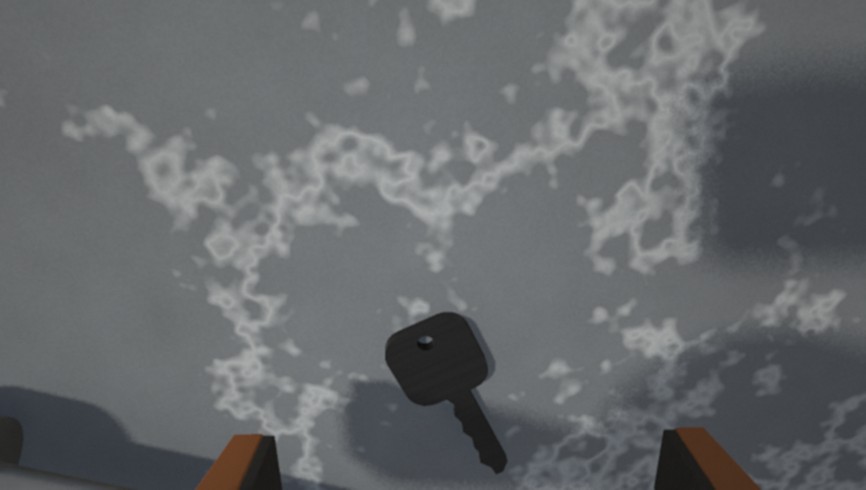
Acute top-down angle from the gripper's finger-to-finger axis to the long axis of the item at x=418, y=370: 66°
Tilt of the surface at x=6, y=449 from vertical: 0°
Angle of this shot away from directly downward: 23°
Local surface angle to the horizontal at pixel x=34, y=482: 80°
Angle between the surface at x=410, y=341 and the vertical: 90°
